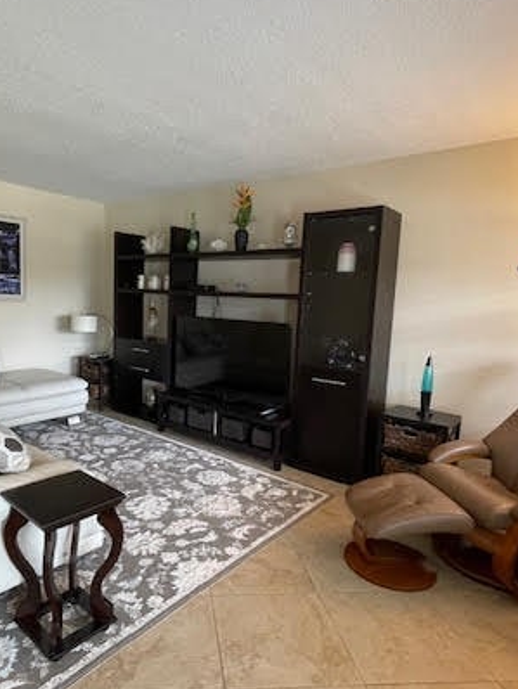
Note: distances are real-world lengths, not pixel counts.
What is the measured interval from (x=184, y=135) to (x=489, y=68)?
5.85 feet

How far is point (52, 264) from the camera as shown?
482cm

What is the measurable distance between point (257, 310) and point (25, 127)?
2.38 meters

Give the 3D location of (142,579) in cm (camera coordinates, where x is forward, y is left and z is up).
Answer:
(201, 57, -114)

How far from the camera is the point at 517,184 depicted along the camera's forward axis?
322 cm

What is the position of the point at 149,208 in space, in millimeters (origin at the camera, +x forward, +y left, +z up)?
(4938, 1282, 1534)

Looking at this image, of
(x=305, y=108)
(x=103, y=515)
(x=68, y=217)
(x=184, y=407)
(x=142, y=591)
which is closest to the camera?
(x=103, y=515)

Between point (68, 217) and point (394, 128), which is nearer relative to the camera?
point (394, 128)

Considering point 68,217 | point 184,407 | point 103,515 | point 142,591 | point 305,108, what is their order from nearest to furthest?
1. point 103,515
2. point 142,591
3. point 305,108
4. point 184,407
5. point 68,217

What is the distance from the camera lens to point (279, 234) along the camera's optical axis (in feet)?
13.5

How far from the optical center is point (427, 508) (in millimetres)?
2205

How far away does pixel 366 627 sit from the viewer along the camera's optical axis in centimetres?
192

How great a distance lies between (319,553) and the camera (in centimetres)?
244

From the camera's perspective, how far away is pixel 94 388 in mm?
4879

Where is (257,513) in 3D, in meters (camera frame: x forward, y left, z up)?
(2.79, 0.03, -1.09)

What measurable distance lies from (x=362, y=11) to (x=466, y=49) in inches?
22.4

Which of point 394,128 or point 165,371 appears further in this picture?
point 165,371

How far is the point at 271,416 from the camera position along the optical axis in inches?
142

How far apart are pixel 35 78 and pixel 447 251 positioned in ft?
9.48

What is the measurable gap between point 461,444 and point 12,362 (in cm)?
435

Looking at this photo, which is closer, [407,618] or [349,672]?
[349,672]

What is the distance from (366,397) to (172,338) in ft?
6.29

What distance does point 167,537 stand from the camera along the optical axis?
237 centimetres
